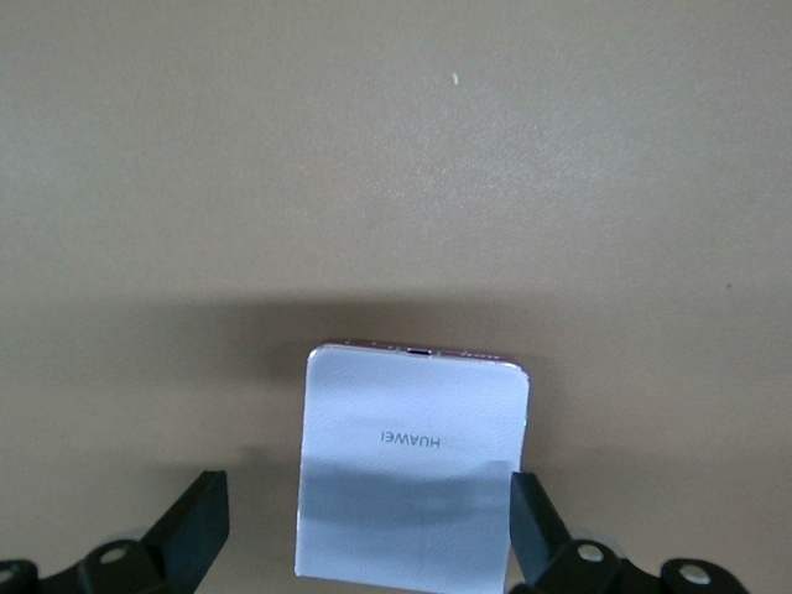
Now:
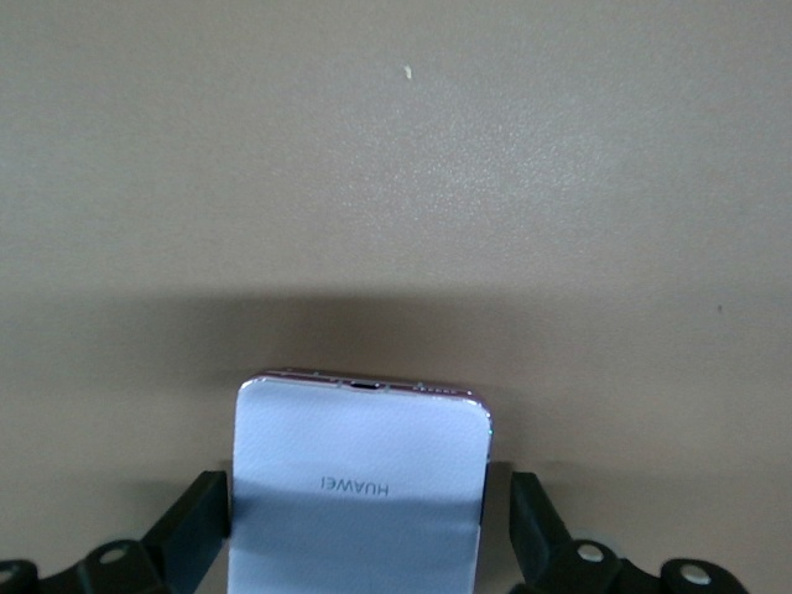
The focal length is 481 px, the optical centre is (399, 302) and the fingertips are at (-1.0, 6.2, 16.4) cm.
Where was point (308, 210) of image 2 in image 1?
[366, 200]
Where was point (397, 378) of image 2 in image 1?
[446, 347]
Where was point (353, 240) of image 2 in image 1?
[405, 226]
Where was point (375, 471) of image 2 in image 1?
[428, 426]
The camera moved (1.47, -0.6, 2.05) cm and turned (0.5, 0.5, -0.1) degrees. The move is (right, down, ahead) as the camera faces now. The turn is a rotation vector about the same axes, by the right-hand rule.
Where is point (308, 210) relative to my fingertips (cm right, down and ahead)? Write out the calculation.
Same point in image 1: (366, 200)
Lens distortion: small
Corrected for the turn = (366, 200) rotated by (-0.5, -0.5, 0.1) degrees = (362, 204)
Shift in x = 362 - 308 = 54 px
Pixels from centre = 362 - 399 = -37 px
Depth = (focal length × move right - pixels from centre × move ahead) / shift = (481 × 1.47 - (-37) × 2.05) / 54 = (707.07 - (-75.85)) / 54 = 782.92 / 54 = 14.5 cm
Right of the camera = (x - centre x) × depth / focal length = (308 - 399) × 14.5 / 481 = -2.7 cm
Down from the camera = (y - centre y) × depth / focal length = (210 - 302) × 14.5 / 481 = -2.8 cm
Offset = (right, down, depth) - fingertips = (-2.7, -2.8, 14.5) - (-1.0, 6.2, 16.4) = (-1.7, -9.0, -1.9) cm
Would closing now pinch that exact spot? no
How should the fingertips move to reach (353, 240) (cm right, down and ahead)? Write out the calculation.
Same point in image 1: (405, 226)
Lens distortion: small
Corrected for the turn = (405, 226) rotated by (-0.5, -0.5, 0.1) degrees = (401, 230)
Shift in x = 401 - 353 = 48 px
Pixels from centre = 401 - 399 = 2 px
Depth = (focal length × move right - pixels from centre × move ahead) / shift = (481 × 1.47 - 2 × 2.05) / 48 = (707.07 - 4.1) / 48 = 702.97 / 48 = 14.6 cm
Right of the camera = (x - centre x) × depth / focal length = (353 - 399) × 14.6 / 481 = -1.4 cm
Down from the camera = (y - centre y) × depth / focal length = (240 - 302) × 14.6 / 481 = -1.9 cm
Offset = (right, down, depth) - fingertips = (-1.4, -1.9, 14.6) - (-1.0, 6.2, 16.4) = (-0.4, -8.1, -1.8) cm
Would closing now pinch that exact spot? no
